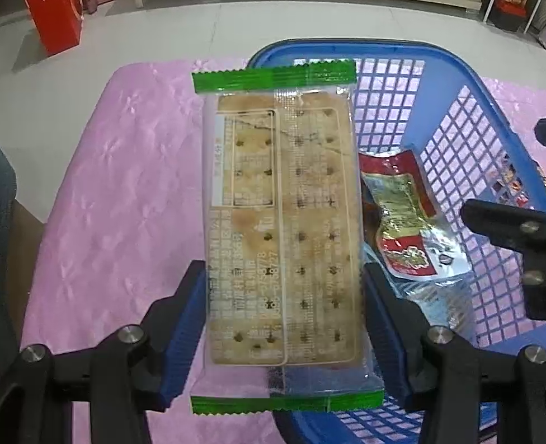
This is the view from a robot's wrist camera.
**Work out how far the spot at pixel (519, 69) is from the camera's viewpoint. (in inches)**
44.2

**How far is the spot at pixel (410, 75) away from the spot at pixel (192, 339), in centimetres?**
25.7

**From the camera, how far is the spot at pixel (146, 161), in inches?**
13.0

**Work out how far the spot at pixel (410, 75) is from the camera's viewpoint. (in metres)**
0.248

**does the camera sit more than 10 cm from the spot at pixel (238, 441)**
yes

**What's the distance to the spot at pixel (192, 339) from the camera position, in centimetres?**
9.3

